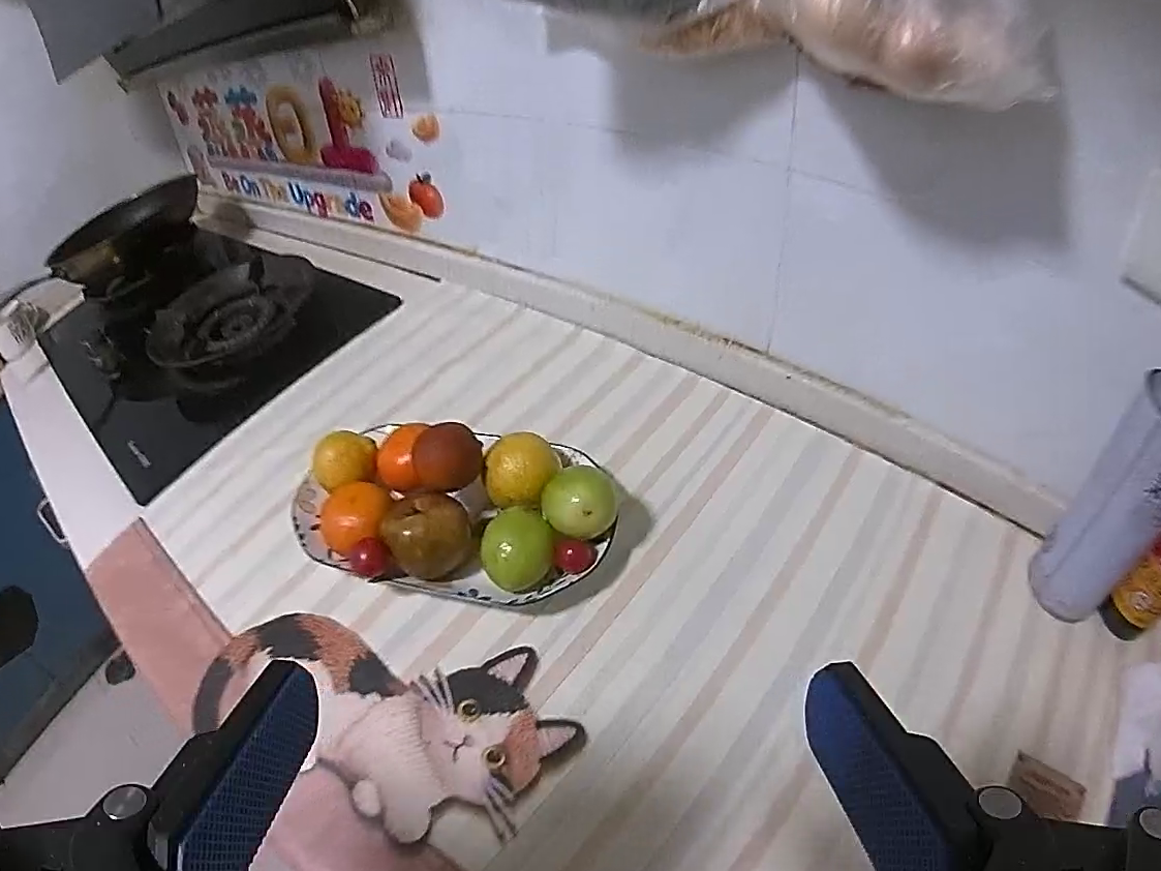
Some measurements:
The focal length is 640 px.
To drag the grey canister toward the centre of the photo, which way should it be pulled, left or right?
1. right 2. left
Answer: 2
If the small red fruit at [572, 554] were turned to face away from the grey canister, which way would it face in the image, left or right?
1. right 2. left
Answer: 2
